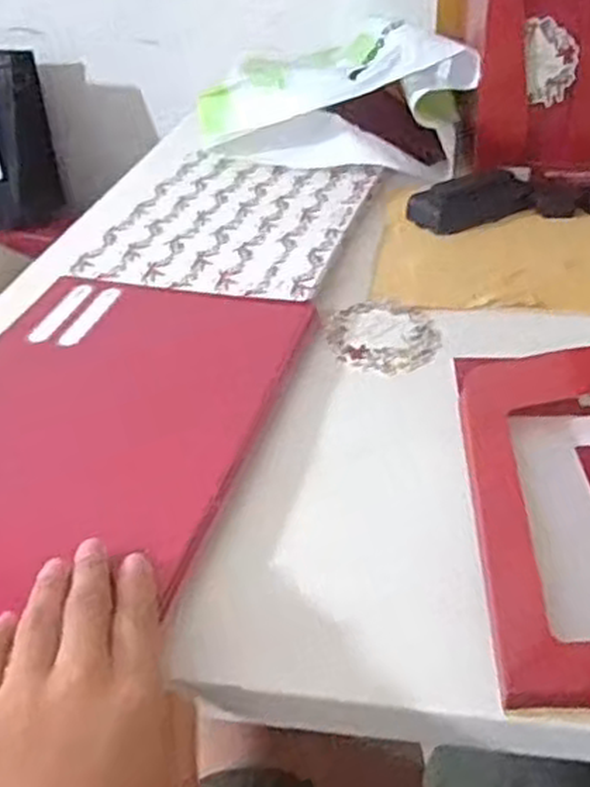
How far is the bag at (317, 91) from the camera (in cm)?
77.3
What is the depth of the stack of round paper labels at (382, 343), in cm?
52.8
